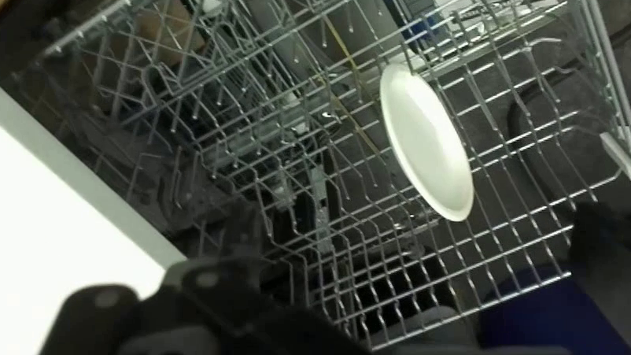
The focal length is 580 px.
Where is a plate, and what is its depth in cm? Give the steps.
Location: (427, 146)
Edges: (389, 65), (462, 219)
Apparent span = sqrt((462 - 389)^2 + (219 - 65)^2) = 170 px
True span ≈ 17.9 cm
Distance from the camera = focal length * true span / apparent span = 580 * 17.9 / 170 = 61.1 cm
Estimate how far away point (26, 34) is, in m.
0.494
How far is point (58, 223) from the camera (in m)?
0.397
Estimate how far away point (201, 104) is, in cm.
66.5
